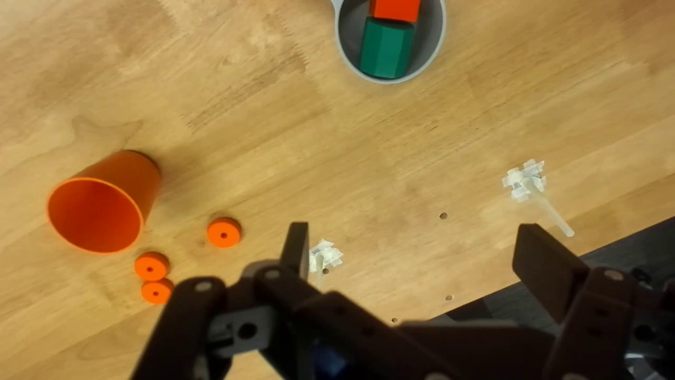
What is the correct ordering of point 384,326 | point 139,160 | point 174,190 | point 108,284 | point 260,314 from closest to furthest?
point 384,326, point 260,314, point 139,160, point 174,190, point 108,284

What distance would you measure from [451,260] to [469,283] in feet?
0.16

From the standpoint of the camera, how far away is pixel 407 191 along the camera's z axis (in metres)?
0.44

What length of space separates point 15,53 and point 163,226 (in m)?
0.21

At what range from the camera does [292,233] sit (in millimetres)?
144

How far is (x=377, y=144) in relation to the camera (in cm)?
40.6

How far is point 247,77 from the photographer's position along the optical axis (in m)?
0.36

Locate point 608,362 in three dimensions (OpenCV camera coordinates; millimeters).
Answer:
(51, 33, 74)

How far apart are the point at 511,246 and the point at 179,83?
1.380 ft

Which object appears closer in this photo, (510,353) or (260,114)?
(510,353)

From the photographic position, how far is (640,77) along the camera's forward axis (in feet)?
1.28

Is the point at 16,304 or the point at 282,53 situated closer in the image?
the point at 282,53

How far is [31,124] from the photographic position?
0.37 m

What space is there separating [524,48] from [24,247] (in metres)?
0.57

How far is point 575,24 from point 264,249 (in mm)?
396

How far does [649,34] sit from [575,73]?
0.07 meters

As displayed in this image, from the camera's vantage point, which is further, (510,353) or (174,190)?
(174,190)

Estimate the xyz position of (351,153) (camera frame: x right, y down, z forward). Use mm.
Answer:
(13, -41, 409)

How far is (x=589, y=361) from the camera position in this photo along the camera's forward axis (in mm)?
74

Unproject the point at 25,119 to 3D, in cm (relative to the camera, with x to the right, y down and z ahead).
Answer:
(-29.9, -7.0, 36.9)

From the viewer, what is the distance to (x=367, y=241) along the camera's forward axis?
0.47 metres

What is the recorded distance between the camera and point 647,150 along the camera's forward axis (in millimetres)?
432

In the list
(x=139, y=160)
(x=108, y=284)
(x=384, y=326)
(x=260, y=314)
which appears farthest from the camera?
(x=108, y=284)
